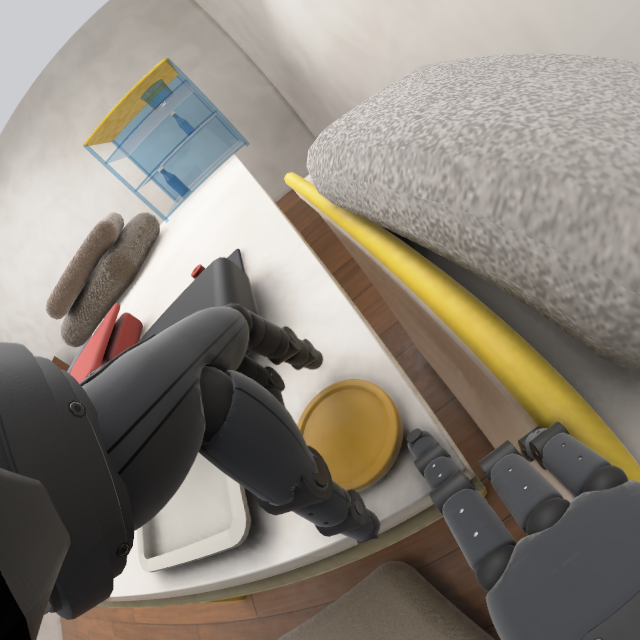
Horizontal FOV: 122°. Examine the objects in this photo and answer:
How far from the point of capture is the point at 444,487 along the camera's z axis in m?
0.11

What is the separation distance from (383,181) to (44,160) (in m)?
3.46

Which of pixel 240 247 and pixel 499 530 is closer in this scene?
pixel 499 530

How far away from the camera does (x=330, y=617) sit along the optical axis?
0.55 metres

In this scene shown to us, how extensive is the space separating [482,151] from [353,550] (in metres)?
0.26

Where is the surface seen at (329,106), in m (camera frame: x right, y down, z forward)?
(0.065, -1.471, 1.707)

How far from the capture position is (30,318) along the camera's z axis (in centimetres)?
251.1

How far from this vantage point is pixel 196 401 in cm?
7.2

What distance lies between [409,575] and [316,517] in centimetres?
78.3

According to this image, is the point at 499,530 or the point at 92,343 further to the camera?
the point at 92,343

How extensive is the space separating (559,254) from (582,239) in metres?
0.01

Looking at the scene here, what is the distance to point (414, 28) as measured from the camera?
0.59 metres

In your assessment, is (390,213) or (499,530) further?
(390,213)

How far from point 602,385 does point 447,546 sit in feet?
2.66

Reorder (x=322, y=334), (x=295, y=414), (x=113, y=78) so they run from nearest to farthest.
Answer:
(x=295, y=414)
(x=322, y=334)
(x=113, y=78)

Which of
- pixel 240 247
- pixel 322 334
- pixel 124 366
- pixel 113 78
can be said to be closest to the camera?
pixel 124 366

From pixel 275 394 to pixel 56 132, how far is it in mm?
3417

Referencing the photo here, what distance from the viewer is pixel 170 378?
0.07 metres

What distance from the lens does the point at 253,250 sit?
44.0 centimetres

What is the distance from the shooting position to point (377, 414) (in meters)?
0.17

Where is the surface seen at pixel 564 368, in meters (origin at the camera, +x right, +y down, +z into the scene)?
(0.156, 0.031, 0.145)

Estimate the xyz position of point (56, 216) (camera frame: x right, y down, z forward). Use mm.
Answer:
(-2703, -1062, 2108)

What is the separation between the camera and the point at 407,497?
0.454 feet
